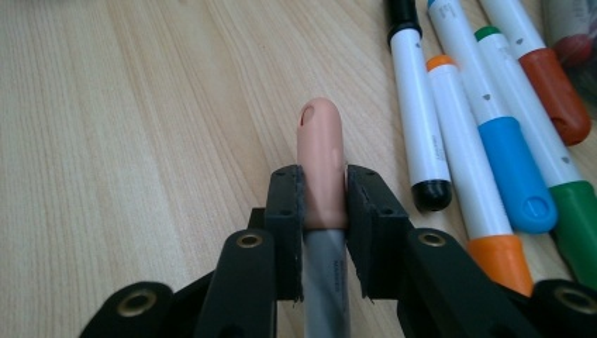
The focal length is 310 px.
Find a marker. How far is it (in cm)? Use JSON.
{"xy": [425, 157], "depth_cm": 12.3}
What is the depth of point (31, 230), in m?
0.12
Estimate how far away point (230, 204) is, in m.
0.13
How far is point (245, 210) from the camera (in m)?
0.13
